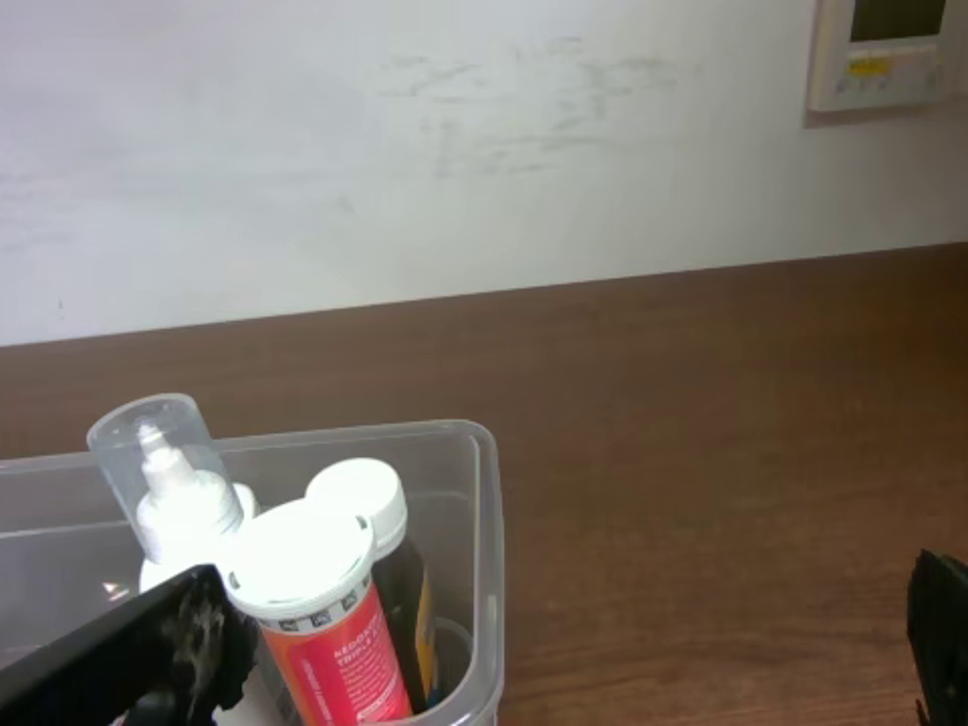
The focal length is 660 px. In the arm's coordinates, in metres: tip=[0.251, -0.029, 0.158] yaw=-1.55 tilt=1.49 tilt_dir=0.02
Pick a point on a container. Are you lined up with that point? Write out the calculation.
Container: pixel (21, 561)
Where the gripper would land if lowered vertically: below the image
Gap right in the image ≈ -0.228 m
Gap up in the image ≈ 0.131 m
Image right, in the arm's axes = (cos(yaw), sin(yaw)) = (cos(-1.55), sin(-1.55)) = (0.021, -1.000)
Image up, in the arm's axes = (-sin(yaw), cos(yaw)) = (1.000, 0.021)
Move = gap right × image right + gap up × image up = -0.228 × (0.021, -1.000) + 0.131 × (1.000, 0.021) = (0.126, 0.231) m
Goal = tip + move = (0.251, -0.029) + (0.126, 0.231) = (0.377, 0.202) m
Distance to move = √(0.126² + 0.231²) = 0.263 m
Lined up (within 0.02 m)? 0.263 ≥ 0.02, so no
